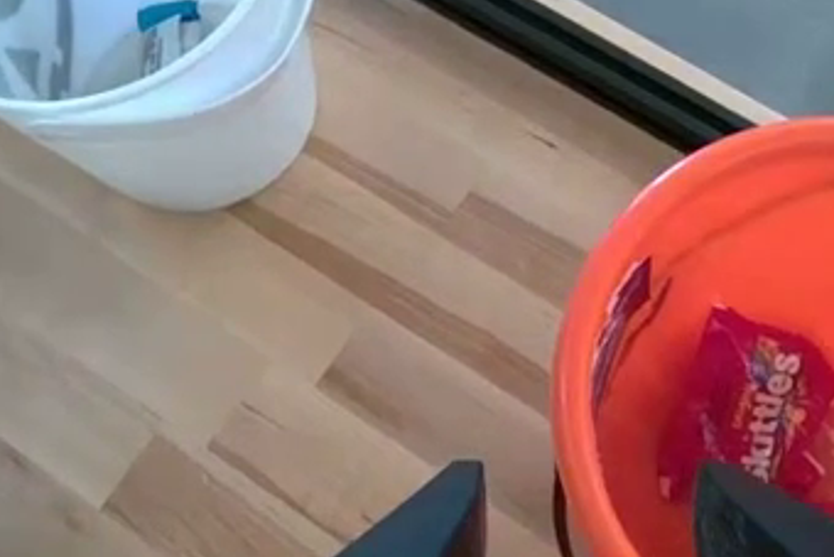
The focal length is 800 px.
Query: For the next grasp on the red packet at column 764, row 384, shift left or shift right?
Result: right
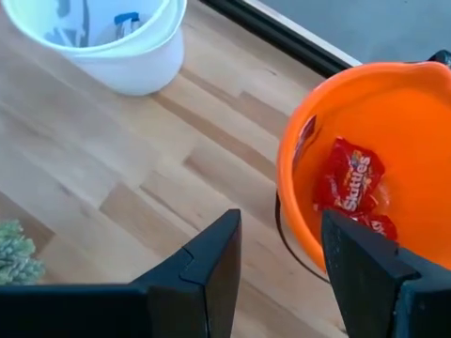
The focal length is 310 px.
Query: For the next grasp on the orange plastic bucket at column 399, row 108, shift left or shift right?
Result: right
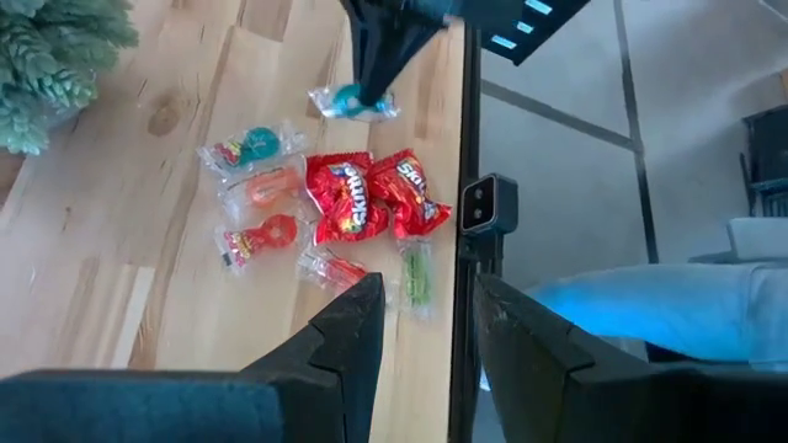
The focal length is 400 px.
Query: For the next grasp on the red candy at column 353, row 222, shift left or shift right?
Result: left
